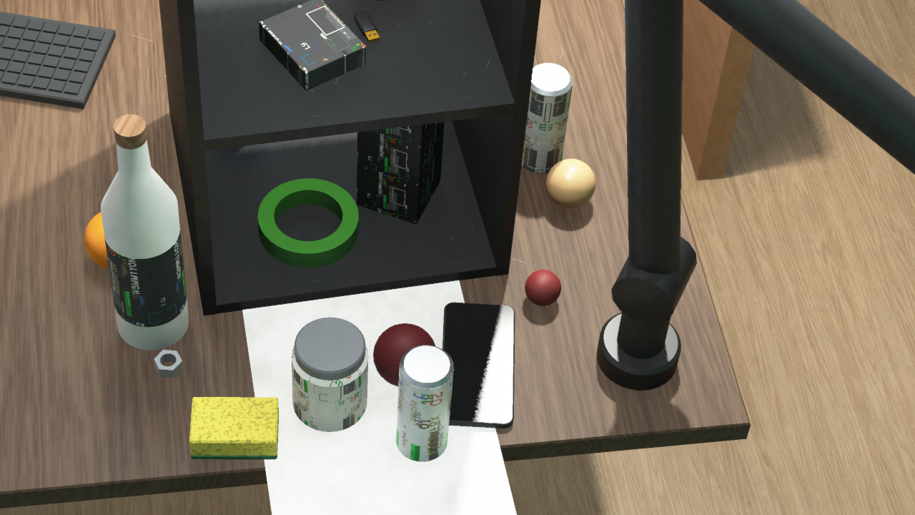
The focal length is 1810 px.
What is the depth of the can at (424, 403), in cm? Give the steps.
Actual size ~ 5.1 cm
Opposite edges: (397, 401), (449, 405)
Size in pixels = sqrt((449 - 397)**2 + (405 - 401)**2) = 52 px
Depth = focal length * actual size / size in pixels = 1810 * 5.1 / 52 = 177.5 cm
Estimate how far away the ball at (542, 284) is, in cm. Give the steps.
Actual size ~ 3.9 cm
Opposite edges: (542, 270), (542, 305)
Size in pixels = 305 - 270 = 35 px
Depth = focal length * actual size / size in pixels = 1810 * 3.9 / 35 = 201.7 cm
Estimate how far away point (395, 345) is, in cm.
186.1
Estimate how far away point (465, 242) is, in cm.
202.1
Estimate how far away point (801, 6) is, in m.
1.534
